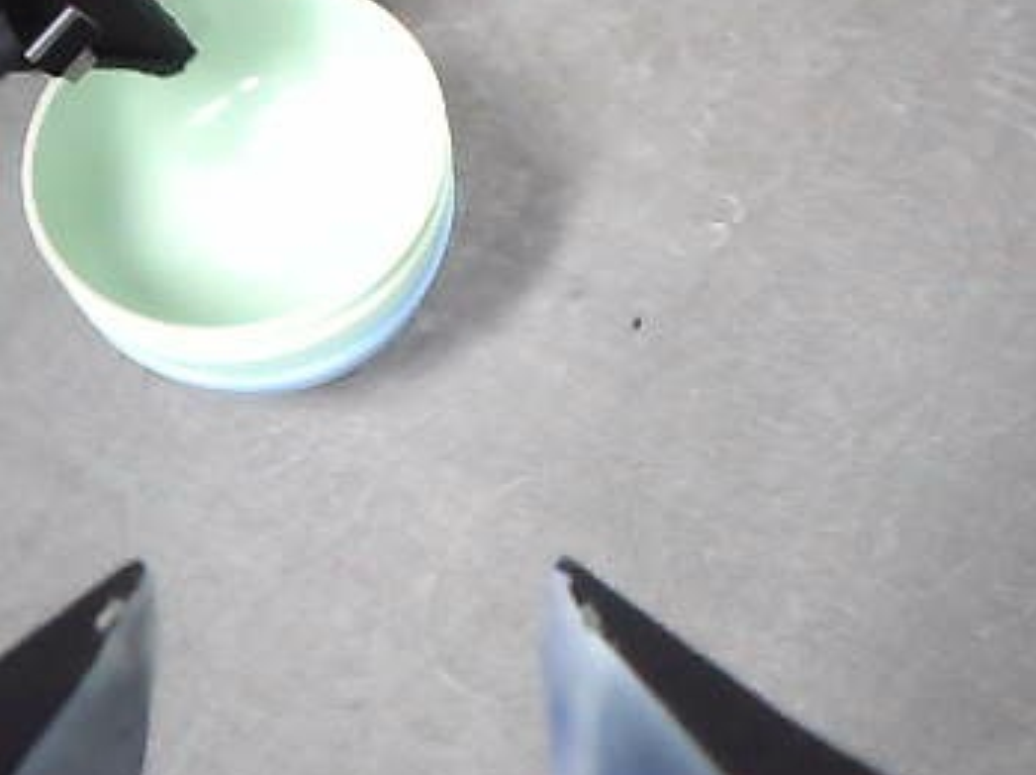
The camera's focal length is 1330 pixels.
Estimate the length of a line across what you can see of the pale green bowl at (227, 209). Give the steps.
Actual size ≈ 13.7 cm
Edges: (87, 310), (411, 37)
Size in pixels = √((411 − 87)² + (310 − 37)²) = 424 px
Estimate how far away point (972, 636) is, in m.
0.415
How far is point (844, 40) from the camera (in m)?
0.503
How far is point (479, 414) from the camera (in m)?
0.464
